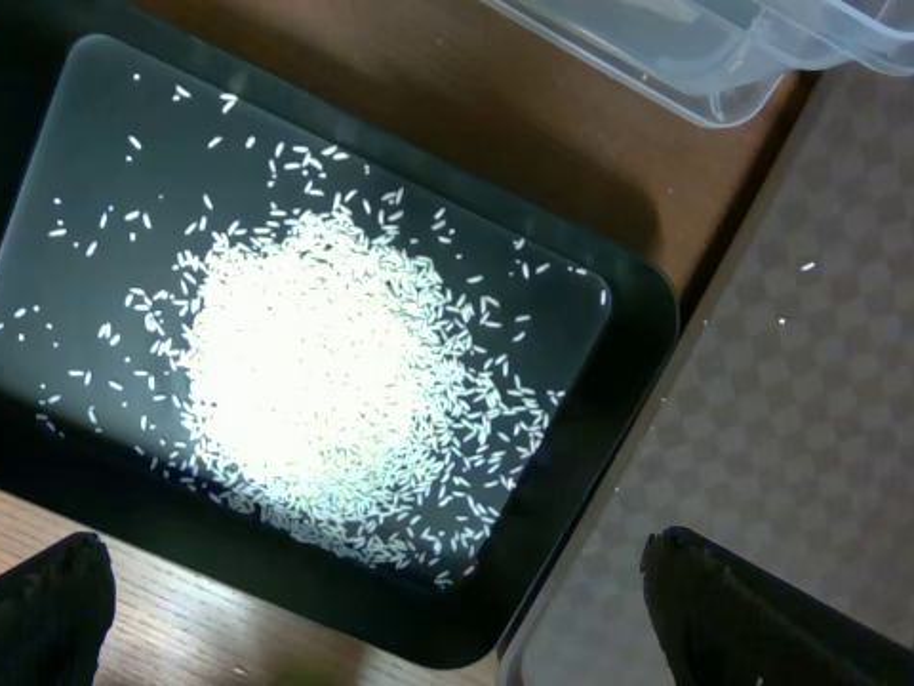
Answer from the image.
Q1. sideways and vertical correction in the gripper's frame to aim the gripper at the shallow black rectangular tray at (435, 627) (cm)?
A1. Go 2.8 cm right and 16.4 cm down.

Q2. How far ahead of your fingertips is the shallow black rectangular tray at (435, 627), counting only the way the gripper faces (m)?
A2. 0.122 m from the fingertips.

